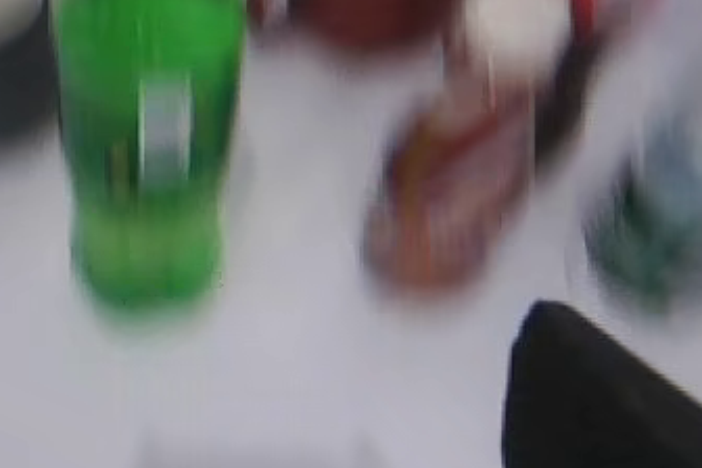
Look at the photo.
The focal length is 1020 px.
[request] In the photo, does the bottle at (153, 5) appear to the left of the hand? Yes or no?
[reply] Yes.
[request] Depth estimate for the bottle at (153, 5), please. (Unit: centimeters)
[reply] 27.9
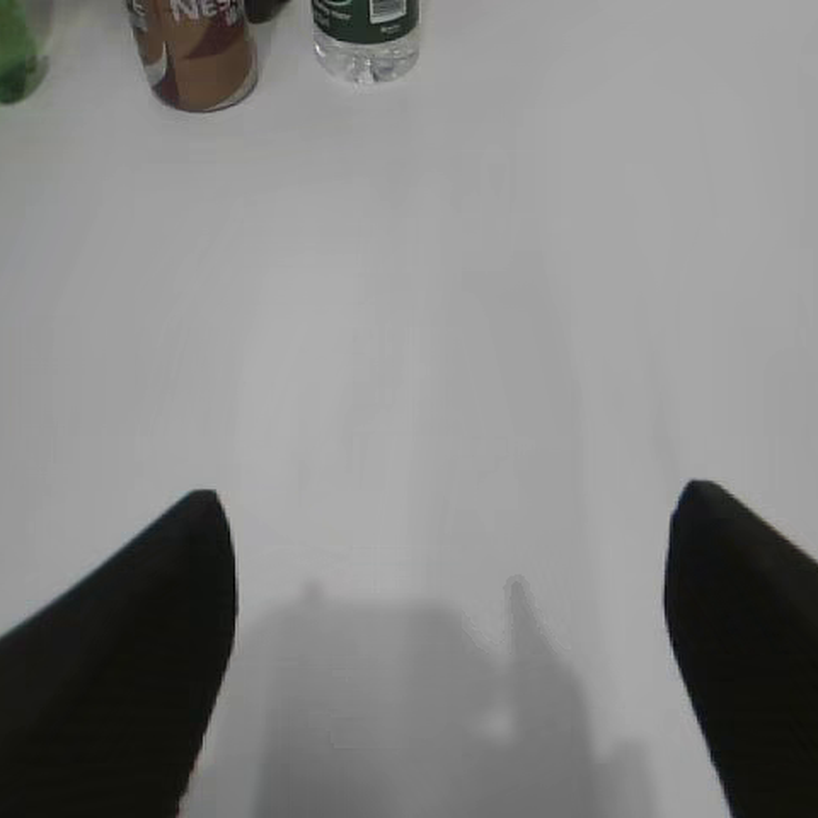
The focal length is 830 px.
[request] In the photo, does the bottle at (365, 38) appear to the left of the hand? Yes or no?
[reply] Yes.
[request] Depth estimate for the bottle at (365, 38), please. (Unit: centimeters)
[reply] 40.4
